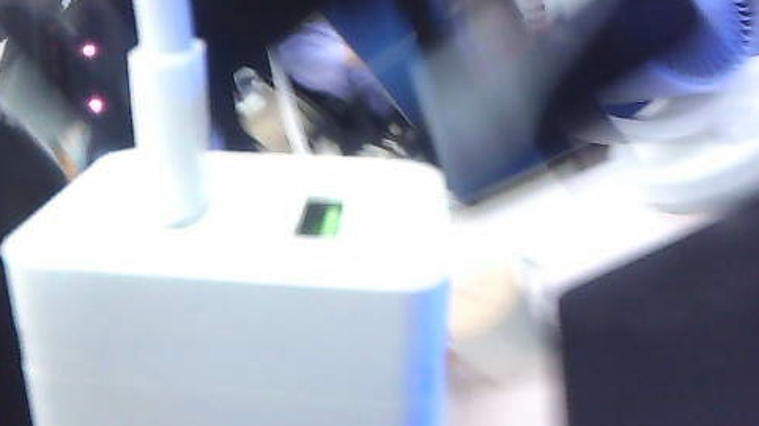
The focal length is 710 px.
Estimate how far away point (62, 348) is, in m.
0.069
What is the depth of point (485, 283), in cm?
69.9
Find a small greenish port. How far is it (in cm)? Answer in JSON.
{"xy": [318, 217], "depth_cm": 7.5}
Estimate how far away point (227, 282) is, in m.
0.066
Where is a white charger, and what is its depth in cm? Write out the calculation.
Location: (240, 346)
Opposite edges: (22, 349), (444, 349)
Size in the image = 444 - 22 = 422 px
True size ≈ 4.1 cm
Depth = focal length · true size / size in the image = 710 · 4.1 / 422 = 6.9 cm
